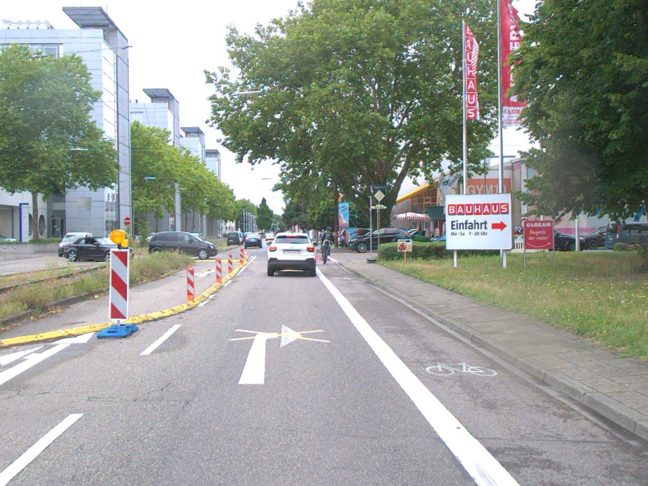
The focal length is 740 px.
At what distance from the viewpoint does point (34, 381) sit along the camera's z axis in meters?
7.87

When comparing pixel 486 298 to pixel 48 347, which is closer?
pixel 48 347

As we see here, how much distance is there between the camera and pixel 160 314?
13.3m

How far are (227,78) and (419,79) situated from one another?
15329 millimetres

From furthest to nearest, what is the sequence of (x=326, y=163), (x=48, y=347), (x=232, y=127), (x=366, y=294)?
(x=232, y=127) > (x=326, y=163) > (x=366, y=294) > (x=48, y=347)

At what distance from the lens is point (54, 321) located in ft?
44.0

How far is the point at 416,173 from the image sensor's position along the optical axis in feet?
212

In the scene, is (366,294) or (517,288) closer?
(517,288)

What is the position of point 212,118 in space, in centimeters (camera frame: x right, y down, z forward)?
(-852, -909, 5614)

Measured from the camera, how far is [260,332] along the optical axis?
448 inches

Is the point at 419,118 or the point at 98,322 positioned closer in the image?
the point at 98,322

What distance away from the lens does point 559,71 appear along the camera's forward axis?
931 inches

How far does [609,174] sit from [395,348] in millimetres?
14449

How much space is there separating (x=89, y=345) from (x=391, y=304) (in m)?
7.38

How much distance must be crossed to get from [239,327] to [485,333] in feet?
12.8

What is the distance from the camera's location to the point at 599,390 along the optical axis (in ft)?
22.7

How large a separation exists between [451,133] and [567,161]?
3011 centimetres

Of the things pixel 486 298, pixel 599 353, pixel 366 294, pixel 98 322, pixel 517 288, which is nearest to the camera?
pixel 599 353

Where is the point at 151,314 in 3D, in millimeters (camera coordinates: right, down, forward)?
(-3318, 1320, 14079)

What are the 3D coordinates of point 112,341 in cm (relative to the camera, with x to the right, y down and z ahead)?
(-309, 138, 1070)

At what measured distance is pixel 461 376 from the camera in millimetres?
8037

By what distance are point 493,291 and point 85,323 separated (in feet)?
26.5

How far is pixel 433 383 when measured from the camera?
7.74 meters
